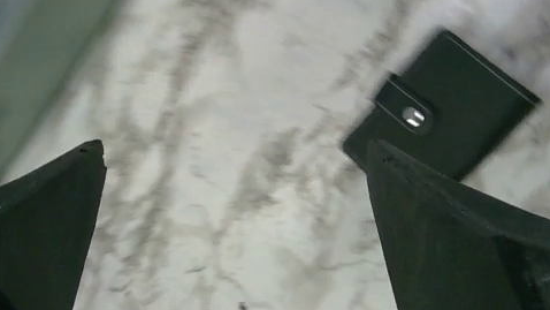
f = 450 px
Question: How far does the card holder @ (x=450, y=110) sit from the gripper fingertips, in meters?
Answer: 0.177m

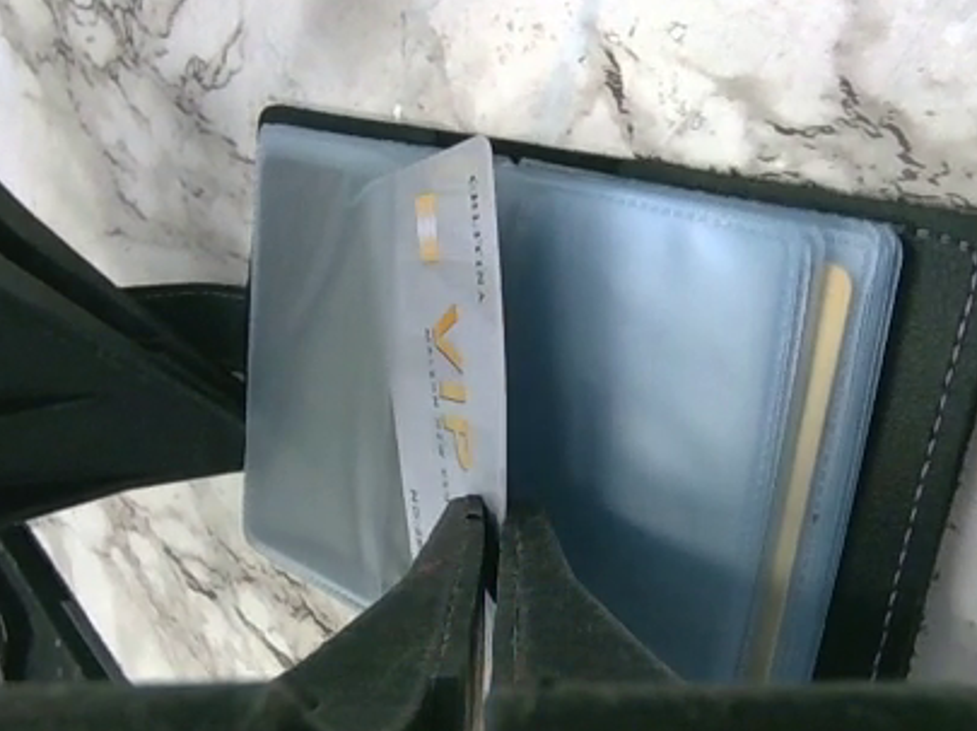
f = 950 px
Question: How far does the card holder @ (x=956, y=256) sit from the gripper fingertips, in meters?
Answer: 0.075m

